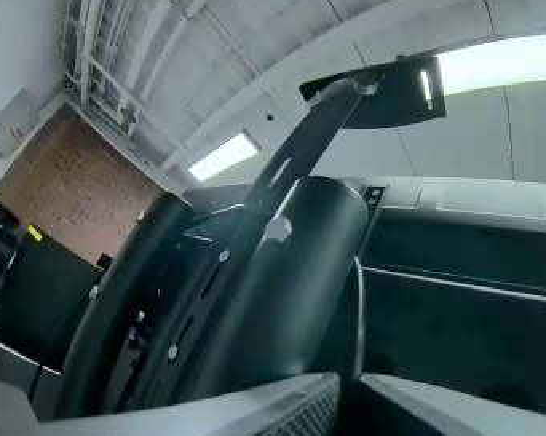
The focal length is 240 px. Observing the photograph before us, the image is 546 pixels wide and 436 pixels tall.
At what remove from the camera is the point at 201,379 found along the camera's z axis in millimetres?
113

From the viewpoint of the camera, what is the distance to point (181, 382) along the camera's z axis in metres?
0.155

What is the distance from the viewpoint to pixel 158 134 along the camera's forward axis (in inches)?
119.90

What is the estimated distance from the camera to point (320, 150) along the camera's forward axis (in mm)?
242

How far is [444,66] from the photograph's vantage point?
693mm

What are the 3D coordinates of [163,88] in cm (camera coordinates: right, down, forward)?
(-112.0, -126.4, 234.4)

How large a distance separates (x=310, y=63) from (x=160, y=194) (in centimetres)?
143.0

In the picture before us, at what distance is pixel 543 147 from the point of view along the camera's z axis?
83.1cm

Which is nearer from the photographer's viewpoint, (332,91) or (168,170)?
(332,91)

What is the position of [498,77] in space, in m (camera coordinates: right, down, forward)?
(0.757, -0.573, 0.580)

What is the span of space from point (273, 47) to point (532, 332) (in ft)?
6.177

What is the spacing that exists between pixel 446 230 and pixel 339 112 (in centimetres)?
18.5

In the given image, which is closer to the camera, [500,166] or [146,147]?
[500,166]

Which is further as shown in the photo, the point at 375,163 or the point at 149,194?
the point at 149,194

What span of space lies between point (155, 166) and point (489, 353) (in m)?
3.866

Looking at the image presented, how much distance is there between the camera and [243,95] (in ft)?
5.818

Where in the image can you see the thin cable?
[361,307]

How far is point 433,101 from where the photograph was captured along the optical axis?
1.034ft
